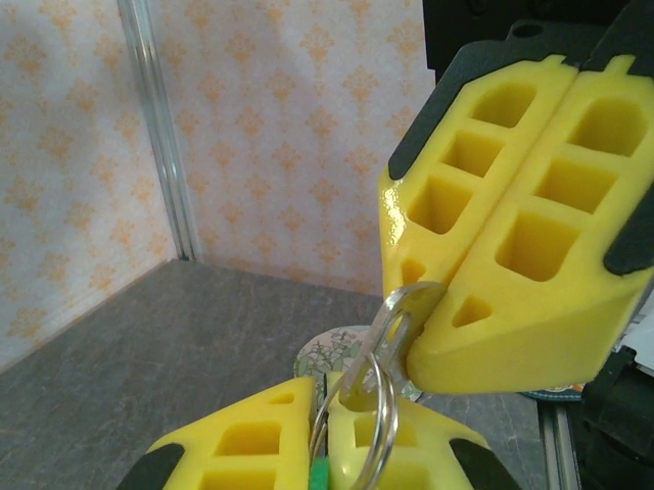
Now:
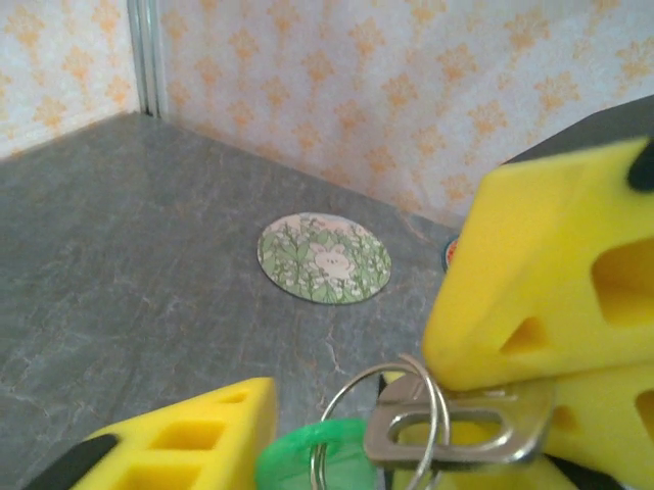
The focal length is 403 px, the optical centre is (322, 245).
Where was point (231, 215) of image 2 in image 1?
[266, 344]
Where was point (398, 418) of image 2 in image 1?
on the gripper
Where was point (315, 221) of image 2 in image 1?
[345, 334]
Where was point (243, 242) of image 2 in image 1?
[280, 369]
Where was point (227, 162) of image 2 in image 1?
[257, 291]
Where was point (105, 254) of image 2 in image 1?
[154, 405]
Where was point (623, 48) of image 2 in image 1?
hidden
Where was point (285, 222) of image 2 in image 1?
[317, 341]
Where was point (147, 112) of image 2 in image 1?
[184, 257]
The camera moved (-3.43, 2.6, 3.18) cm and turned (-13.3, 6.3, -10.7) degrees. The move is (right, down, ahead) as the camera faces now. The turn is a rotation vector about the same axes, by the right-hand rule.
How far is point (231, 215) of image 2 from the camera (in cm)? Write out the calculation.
Same point in image 1: (266, 344)
Lens distortion: small
Without the rotation = (266, 344) rotated by (13.3, -6.3, 10.7) degrees = (213, 234)
Shift in y = 234 - 215 = 19 px
Pixels from centre = 234 - 245 = -11 px
Depth = (focal length · move down - pixels from centre · move ahead) / shift = (403 · 2.6 - (-11) · 3.18) / 19 = (1047.8 - (-34.98)) / 19 = 1082.78 / 19 = 57.0 cm
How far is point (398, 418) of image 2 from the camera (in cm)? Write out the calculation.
Same point in image 1: it moves with the camera, so can't triangulate
Depth by eye ≈ 7.1 cm
